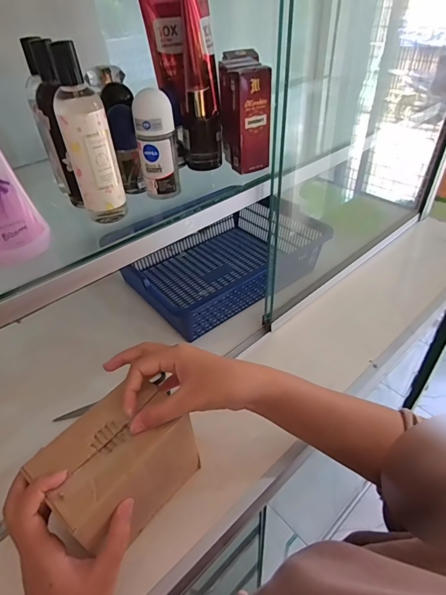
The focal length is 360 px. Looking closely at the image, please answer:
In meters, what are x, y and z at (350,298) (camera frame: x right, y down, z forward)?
(0.249, 0.001, 0.704)

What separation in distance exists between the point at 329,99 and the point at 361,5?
334mm

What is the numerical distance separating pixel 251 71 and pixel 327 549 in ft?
1.51

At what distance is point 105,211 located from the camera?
357 mm

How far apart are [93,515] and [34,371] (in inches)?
12.95

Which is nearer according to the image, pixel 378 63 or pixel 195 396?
pixel 195 396

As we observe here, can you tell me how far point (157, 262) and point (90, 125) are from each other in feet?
1.47

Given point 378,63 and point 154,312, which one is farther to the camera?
point 378,63

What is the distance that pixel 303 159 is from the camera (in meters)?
1.87

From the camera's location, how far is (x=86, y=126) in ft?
1.00

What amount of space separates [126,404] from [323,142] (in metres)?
1.74

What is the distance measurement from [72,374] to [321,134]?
1651mm

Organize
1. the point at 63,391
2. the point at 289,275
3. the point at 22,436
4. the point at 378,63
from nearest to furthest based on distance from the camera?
the point at 22,436 → the point at 63,391 → the point at 289,275 → the point at 378,63

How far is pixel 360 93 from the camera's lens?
5.217 feet

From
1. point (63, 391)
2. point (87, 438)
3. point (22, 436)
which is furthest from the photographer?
point (63, 391)

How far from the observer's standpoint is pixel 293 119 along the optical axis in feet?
5.76

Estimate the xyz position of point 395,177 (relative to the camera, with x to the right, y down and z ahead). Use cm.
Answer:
(76.1, -52.7, 159.3)

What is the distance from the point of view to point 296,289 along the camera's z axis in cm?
73.7

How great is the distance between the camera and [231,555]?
556mm

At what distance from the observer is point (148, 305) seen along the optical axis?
25.42 inches

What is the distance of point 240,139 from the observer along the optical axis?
1.364ft

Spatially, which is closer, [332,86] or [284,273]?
[284,273]

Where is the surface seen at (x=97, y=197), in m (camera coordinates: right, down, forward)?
(-0.120, -0.095, 0.346)
